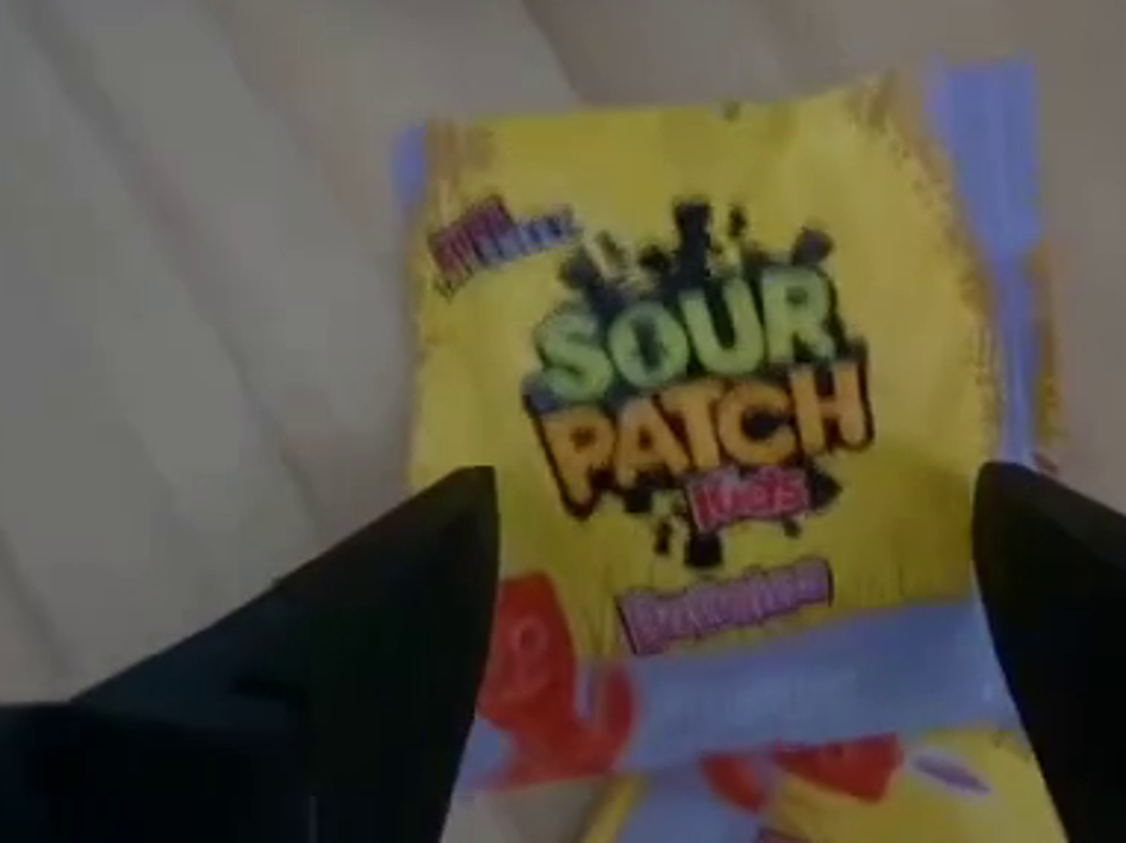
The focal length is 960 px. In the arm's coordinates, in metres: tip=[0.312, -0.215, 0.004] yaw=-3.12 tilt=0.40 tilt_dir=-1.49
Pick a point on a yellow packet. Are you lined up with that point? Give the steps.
Yellow packet: at (723, 443)
Spot straight below the gripper: (719, 504)
Error right in the picture ≈ 0.000 m
Error up in the picture ≈ 0.007 m
Picture right, in the arm's axes = (cos(yaw), sin(yaw)) = (cos(-3.12), sin(-3.12)) = (-1.000, -0.022)
Picture up, in the arm's axes = (-sin(yaw), cos(yaw)) = (0.022, -1.000)
Move = error right · picture right + error up · picture up = 0.000 · (-1.000, -0.022) + 0.007 · (0.022, -1.000) = (0.000, -0.007) m
Goal = tip + move = (0.312, -0.215) + (0.000, -0.007) = (0.312, -0.222) m
Distance to move = √(0.000² + (-0.007)²) = 0.007 m
Lined up (within 0.02 m)? 0.007 < 0.02, so yes
